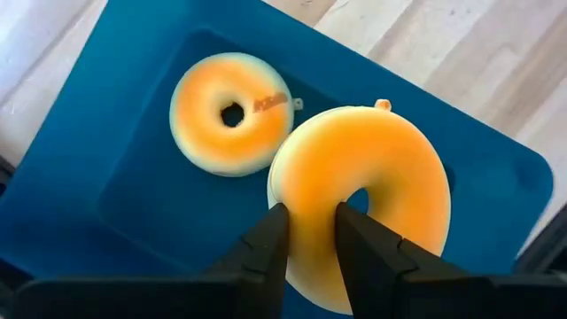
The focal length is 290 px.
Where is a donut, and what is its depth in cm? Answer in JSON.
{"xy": [231, 80], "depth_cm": 18.4}
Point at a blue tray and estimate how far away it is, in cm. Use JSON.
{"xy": [115, 211], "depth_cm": 21.9}
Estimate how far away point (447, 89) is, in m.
0.22
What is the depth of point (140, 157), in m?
0.22
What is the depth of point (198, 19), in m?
0.21
